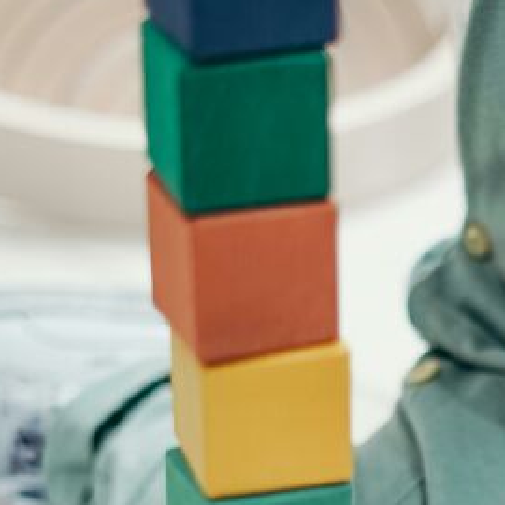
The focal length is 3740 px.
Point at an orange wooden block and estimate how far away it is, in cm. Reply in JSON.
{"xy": [244, 275], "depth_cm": 95.2}
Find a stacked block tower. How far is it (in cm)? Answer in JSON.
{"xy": [251, 328], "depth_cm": 96.2}
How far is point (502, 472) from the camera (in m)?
1.20
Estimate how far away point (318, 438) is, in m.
0.99
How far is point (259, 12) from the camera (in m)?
0.92
